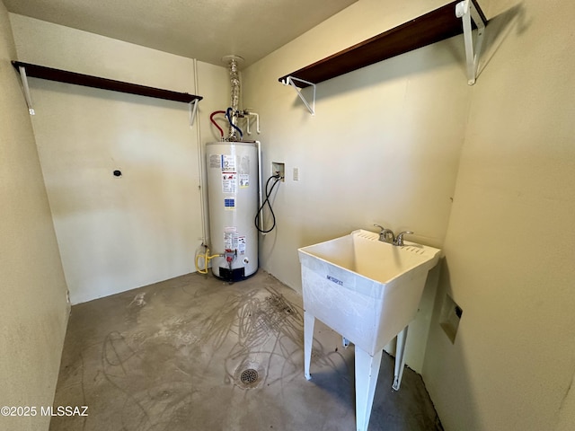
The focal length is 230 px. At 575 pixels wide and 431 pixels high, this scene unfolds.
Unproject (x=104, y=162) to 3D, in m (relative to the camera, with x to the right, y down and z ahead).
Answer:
(-1.72, -0.50, 2.14)

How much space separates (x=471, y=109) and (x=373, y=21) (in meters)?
0.87

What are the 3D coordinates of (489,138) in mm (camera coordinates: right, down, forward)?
(872, -332, 980)

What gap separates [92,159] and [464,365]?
304cm

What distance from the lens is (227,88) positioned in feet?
8.88

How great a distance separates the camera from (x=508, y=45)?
906 mm

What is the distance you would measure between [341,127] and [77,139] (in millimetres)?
2270

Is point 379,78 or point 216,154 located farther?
point 216,154

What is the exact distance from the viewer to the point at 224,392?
1356 mm

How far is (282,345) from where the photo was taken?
1.71 meters

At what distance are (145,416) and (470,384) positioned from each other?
1.62 metres

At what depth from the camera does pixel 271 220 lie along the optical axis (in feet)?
8.70

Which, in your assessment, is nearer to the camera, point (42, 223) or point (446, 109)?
point (446, 109)

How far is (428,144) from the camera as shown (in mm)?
1303

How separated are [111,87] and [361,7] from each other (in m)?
2.10

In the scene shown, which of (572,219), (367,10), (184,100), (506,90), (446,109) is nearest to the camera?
(572,219)

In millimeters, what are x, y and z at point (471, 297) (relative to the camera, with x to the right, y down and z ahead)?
(831, 372, 1026)

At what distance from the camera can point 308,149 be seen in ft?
6.74

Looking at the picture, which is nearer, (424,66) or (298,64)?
(424,66)

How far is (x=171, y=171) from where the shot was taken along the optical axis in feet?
8.23

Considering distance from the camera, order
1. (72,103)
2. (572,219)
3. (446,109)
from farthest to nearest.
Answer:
(72,103) → (446,109) → (572,219)

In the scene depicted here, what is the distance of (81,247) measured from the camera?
2.13 m

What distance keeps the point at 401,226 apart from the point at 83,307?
2.86m
